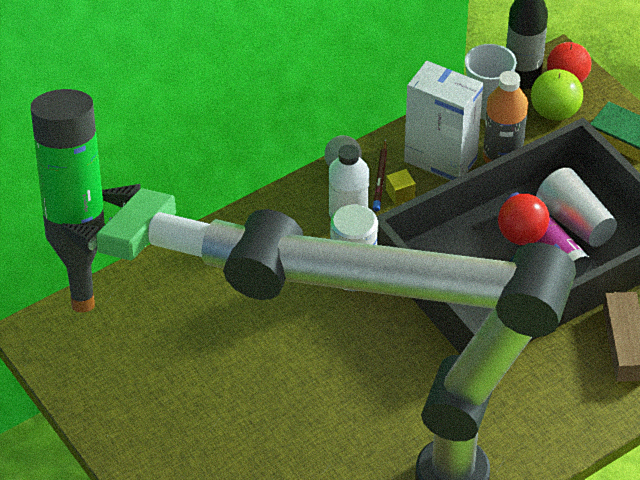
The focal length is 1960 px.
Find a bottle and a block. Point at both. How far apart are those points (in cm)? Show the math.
Bottle: pixel (347, 179), depth ≈ 284.1 cm
Block: pixel (623, 334), depth ≈ 272.9 cm
Difference across the image ≈ 44.2 cm
Depth difference = 284.1 − 272.9 = 11.2 cm
Straight-line distance = √(difference across the image² + depth difference²) = √(44.2² + 11.2²) = 45.6 cm
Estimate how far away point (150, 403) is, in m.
2.699
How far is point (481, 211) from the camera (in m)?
2.926
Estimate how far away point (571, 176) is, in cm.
287.6
